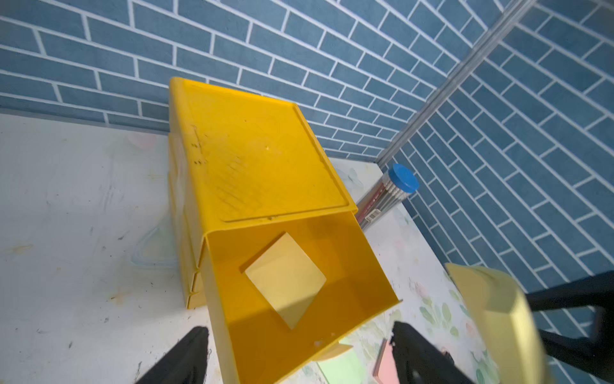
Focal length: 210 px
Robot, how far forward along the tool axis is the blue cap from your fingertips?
About 35 cm
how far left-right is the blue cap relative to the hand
Right by 21 cm
